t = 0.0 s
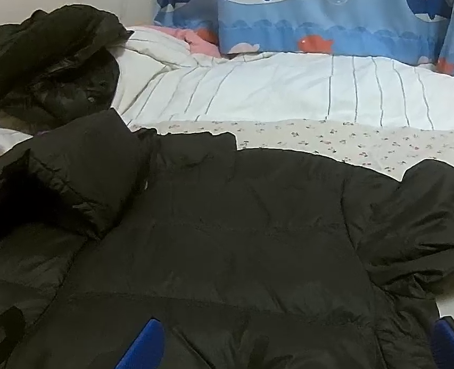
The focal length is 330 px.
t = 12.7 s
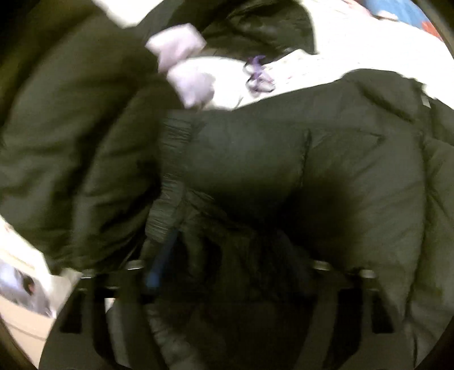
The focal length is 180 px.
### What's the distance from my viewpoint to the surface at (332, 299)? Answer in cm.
5.2 cm

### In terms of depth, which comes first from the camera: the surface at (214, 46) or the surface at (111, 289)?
The surface at (111, 289)

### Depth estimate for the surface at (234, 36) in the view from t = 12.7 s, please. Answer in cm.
26.0 cm

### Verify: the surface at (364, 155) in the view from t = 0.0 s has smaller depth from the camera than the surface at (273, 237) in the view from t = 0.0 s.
No

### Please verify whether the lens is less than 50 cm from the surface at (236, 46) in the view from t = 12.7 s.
Yes

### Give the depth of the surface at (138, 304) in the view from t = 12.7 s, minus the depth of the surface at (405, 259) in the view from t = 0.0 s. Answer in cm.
-16.3 cm

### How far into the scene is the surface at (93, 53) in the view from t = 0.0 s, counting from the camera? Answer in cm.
65.4 cm

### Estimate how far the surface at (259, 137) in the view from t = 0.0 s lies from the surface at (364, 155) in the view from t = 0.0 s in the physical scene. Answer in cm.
17.0 cm

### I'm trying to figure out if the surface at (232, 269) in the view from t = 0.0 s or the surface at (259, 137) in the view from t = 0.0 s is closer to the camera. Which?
The surface at (232, 269) in the view from t = 0.0 s

